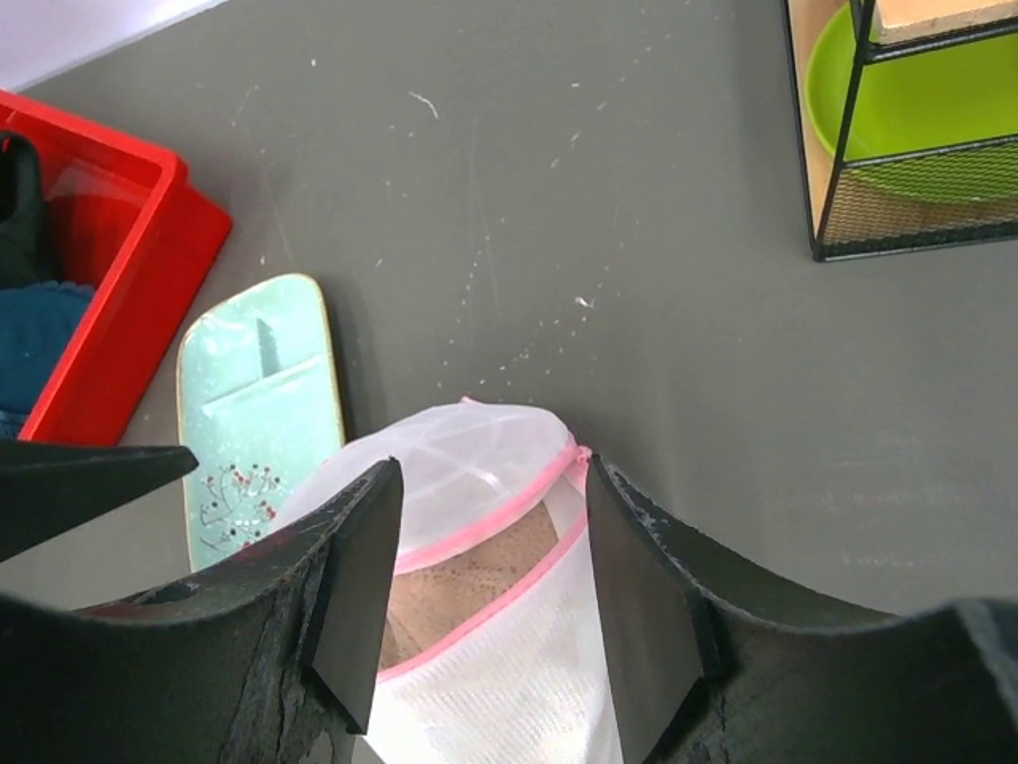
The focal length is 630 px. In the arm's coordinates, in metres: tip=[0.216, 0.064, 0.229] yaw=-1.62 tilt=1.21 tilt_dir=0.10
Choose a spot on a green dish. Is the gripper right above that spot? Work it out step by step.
Green dish: pixel (948, 96)
Spot straight below the gripper: (644, 535)
Gap right in the picture ≈ 0.177 m
Gap up in the picture ≈ 0.215 m
Picture right, in the arm's axes = (cos(yaw), sin(yaw)) = (cos(-1.62), sin(-1.62)) = (-0.049, -0.999)
Picture up, in the arm's axes = (-sin(yaw), cos(yaw)) = (0.999, -0.049)
Move = gap right × picture right + gap up × picture up = 0.177 × (-0.049, -0.999) + 0.215 × (0.999, -0.049) = (0.206, -0.187) m
New position = tip + move = (0.216, 0.064) + (0.206, -0.187) = (0.422, -0.123) m
Distance to move = √(0.206² + (-0.187)²) = 0.278 m
Lined up (within 0.02 m)? 0.278 ≥ 0.02, so no
